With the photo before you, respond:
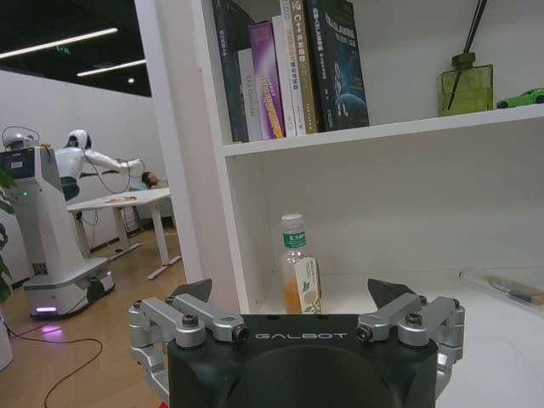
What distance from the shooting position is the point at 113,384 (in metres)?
1.69

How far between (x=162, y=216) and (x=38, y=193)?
95.61 inches

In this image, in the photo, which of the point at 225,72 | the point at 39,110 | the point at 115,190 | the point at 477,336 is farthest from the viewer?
the point at 115,190

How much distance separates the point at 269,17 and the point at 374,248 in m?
0.55

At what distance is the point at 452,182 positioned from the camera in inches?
28.72

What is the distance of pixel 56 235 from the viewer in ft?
8.12

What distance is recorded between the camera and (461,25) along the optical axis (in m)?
0.66

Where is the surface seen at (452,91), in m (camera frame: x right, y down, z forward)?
(0.354, -0.232, 0.658)

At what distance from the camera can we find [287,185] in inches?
31.89

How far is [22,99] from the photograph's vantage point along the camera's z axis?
12.234 ft

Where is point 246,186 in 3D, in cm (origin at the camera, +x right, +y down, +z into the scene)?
(-5.5, -4.4, 68.1)

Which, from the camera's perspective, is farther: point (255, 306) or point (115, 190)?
point (115, 190)

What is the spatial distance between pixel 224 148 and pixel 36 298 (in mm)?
2699

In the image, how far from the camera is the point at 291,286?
618 millimetres

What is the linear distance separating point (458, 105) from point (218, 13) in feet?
1.61

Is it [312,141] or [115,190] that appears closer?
[312,141]

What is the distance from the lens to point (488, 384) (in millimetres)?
413

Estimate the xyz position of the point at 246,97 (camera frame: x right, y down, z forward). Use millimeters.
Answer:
(-51, -208, 624)

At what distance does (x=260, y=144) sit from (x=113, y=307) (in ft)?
8.44

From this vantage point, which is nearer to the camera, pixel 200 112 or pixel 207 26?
pixel 207 26

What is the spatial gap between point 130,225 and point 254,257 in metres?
4.91

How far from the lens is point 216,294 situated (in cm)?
92.2

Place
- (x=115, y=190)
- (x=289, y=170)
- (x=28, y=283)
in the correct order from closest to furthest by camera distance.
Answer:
1. (x=289, y=170)
2. (x=28, y=283)
3. (x=115, y=190)
